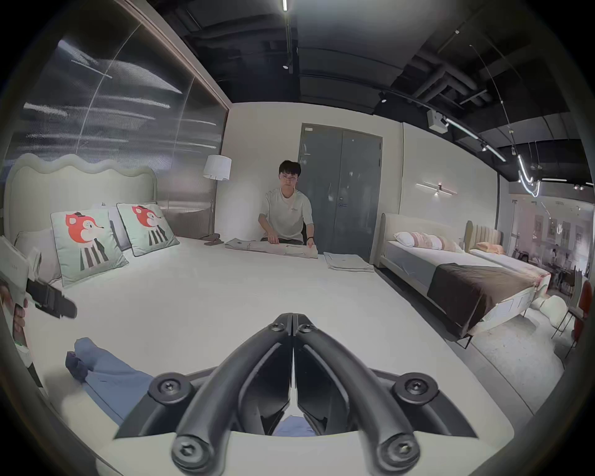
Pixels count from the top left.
From the camera's viewpoint, the farther of the point at x=448, y=251 and the point at x=436, y=204 is the point at x=436, y=204.
The straight-line distance between the point at x=367, y=133 and the point at x=436, y=204 is 1.89 metres.
Of the point at x=367, y=133 and the point at x=267, y=280, nearest the camera position is the point at x=267, y=280.
The 3D distance between the point at x=267, y=280 and the point at x=226, y=107 comes to 3.23 metres.
The point at x=309, y=217 has a depth from the camera of 1.62 metres.
Seen from the camera, the point at x=319, y=228 lies at a depth of 2.86 metres.
Seen from the camera, the point at x=226, y=107 lies at a depth of 2.41 metres.
